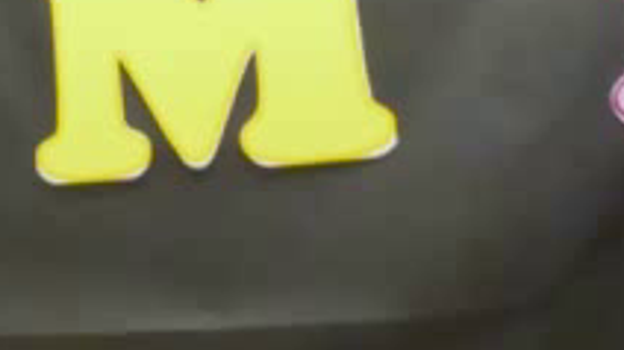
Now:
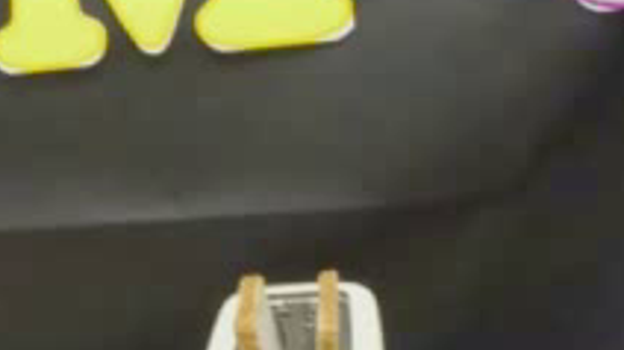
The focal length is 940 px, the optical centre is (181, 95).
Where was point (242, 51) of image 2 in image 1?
[286, 166]
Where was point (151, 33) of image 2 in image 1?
[195, 148]
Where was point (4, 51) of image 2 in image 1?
[49, 162]
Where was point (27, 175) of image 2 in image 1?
[72, 281]
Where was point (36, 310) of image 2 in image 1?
out of view
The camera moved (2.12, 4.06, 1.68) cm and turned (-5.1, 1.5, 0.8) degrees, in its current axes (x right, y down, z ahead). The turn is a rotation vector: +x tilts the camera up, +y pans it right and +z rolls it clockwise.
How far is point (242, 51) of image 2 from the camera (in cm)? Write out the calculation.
Match in image 1: (286, 166)
Lens distortion: too large to triangulate
Depth ≈ 89.7 cm
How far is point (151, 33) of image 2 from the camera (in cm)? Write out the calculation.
Match in image 1: (195, 148)
Lens distortion: too large to triangulate
Depth ≈ 90.8 cm
